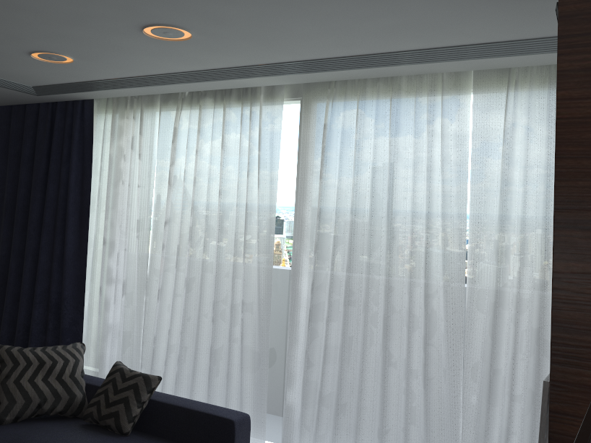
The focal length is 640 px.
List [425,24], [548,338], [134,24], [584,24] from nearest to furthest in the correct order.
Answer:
[584,24]
[425,24]
[134,24]
[548,338]

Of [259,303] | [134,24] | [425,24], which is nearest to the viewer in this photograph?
[425,24]

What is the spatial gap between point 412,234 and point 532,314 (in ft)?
2.53

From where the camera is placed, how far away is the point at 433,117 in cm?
375

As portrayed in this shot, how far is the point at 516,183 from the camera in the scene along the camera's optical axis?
3.59m

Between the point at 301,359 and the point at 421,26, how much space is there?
227 centimetres

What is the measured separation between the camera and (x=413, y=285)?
381 cm

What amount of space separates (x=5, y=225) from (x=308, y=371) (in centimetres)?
315

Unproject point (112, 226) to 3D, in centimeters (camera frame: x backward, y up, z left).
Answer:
(-507, -4, 146)

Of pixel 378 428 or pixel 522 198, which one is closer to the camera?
pixel 522 198

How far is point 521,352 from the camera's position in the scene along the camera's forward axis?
354 cm

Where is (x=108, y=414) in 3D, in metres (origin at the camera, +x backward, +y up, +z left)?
(-3.86, -1.15, 1.12)

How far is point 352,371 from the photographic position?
4.00 metres

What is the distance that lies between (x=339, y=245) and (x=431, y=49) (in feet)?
4.57

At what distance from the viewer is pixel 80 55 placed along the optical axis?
372cm

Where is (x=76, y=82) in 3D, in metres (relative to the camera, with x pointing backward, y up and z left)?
(-4.47, 1.00, 1.57)

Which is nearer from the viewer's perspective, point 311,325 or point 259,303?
point 311,325

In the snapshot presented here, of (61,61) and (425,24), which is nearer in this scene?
(425,24)

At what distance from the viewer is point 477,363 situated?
3653 millimetres

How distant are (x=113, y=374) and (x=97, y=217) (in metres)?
1.53

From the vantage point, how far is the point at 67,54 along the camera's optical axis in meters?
3.70

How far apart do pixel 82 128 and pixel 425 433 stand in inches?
139

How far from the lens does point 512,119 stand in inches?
139
